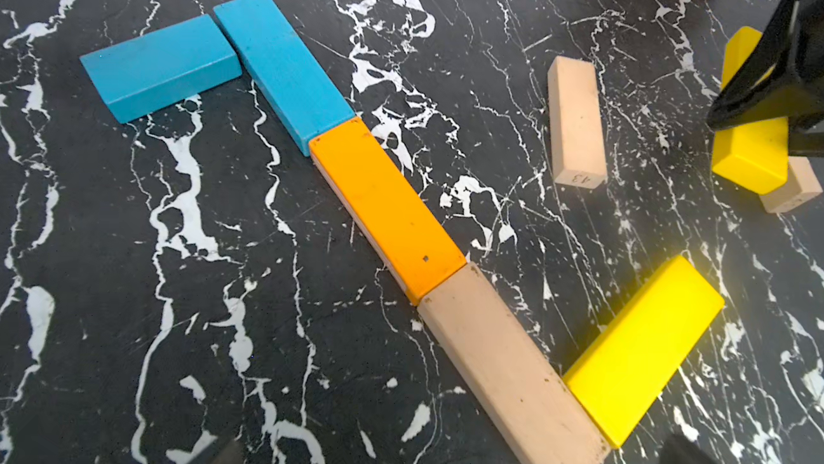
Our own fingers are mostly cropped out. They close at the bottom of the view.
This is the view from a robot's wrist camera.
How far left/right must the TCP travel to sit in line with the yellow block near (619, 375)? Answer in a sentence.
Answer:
Lining my fingers up with the yellow block near (619, 375) takes a sideways move of 2.7 inches right.
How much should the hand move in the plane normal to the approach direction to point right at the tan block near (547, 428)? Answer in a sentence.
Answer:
Aligning the claw with the tan block near (547, 428) in gripper coordinates takes 1.5 inches right and 2.2 inches down.
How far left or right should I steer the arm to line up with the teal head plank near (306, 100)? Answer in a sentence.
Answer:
To be in line with the teal head plank near (306, 100), the fingertips should slide 2.8 inches left.
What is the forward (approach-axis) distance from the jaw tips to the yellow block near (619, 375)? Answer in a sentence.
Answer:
The gripper's remaining advance to be level with the yellow block near (619, 375) is 2.7 inches.
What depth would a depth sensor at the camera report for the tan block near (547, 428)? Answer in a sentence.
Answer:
The tan block near (547, 428) lies at roughly 6.5 inches from the camera.
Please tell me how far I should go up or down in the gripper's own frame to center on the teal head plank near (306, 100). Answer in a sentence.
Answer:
The up/down offset of the teal head plank near (306, 100) from the tool axis, in the gripper frame, is 1.6 inches up.
